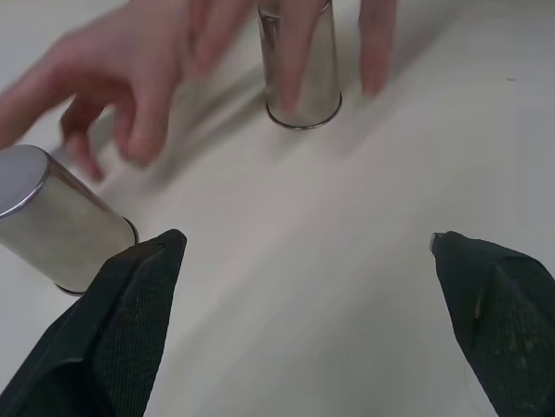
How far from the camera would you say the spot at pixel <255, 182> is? 25.2 cm
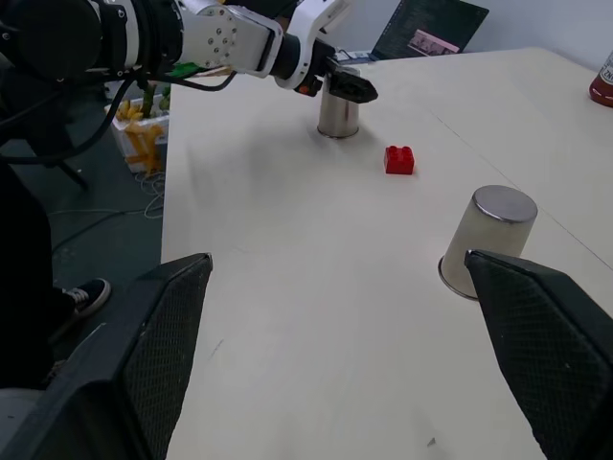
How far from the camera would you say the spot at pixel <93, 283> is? 110.5 cm
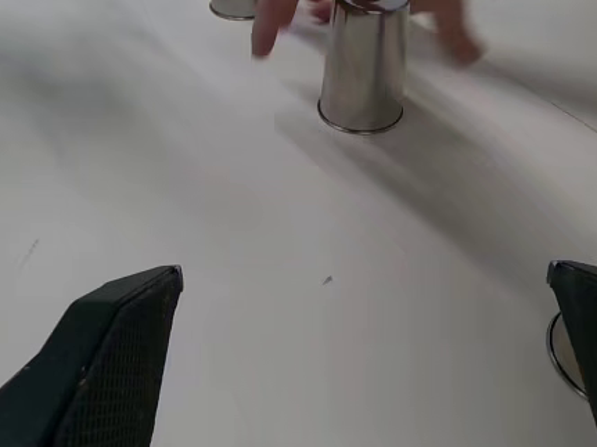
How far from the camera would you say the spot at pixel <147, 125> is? 35.0 cm
